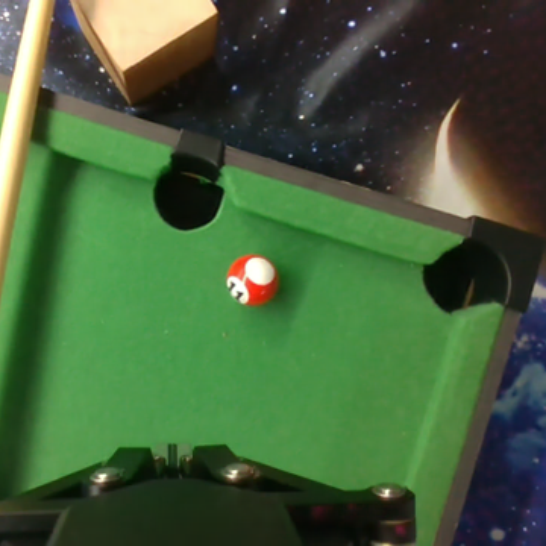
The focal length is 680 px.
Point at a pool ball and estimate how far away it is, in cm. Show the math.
Position in the image: (252, 275)
Edge pixels: (228, 280), (278, 280)
Size in pixels = 278 − 228 = 50 px
Physical size ≈ 2.4 cm
Depth = focal length × physical size ÷ size in pixels = 680 × 2.4 ÷ 50 = 32.6 cm
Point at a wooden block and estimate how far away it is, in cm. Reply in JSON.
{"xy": [152, 37], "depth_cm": 34.6}
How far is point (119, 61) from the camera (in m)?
0.35
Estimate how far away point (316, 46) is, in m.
0.41
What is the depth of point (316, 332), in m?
0.34
